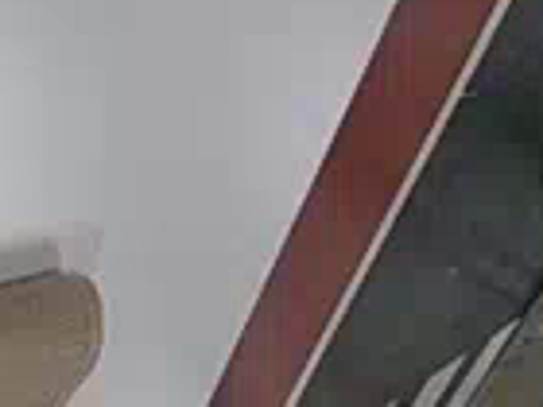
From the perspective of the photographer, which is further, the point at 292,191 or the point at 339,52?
the point at 292,191

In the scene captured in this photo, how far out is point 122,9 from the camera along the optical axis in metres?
0.334

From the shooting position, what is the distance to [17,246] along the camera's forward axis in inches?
14.62

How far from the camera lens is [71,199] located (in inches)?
15.01

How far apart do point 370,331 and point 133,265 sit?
3.497 meters

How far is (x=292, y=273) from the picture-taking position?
113.06 inches

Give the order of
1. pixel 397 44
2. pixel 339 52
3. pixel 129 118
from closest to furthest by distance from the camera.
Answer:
pixel 129 118 → pixel 339 52 → pixel 397 44

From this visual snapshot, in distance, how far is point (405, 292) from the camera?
3.961 m

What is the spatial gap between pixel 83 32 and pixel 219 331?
1.029 ft

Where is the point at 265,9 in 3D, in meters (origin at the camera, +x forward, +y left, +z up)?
(0.412, 0.004, 0.095)

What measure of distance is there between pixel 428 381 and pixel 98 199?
5.105 metres

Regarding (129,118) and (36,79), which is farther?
(129,118)

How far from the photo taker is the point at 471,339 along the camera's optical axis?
18.150 feet

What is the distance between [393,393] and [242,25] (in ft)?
15.063

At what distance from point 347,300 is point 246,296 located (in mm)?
2828

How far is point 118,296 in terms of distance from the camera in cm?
46.5

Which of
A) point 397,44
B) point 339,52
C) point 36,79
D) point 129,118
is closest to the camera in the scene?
point 36,79

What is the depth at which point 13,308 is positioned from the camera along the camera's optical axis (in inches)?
15.11

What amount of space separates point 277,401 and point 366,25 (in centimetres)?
307.8

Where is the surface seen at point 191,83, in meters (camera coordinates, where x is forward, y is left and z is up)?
(0.400, 0.039, 0.058)

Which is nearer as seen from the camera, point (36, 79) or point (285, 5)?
point (36, 79)

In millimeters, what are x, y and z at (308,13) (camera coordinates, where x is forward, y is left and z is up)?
(444, -18, 100)

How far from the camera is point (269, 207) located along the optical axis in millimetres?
541
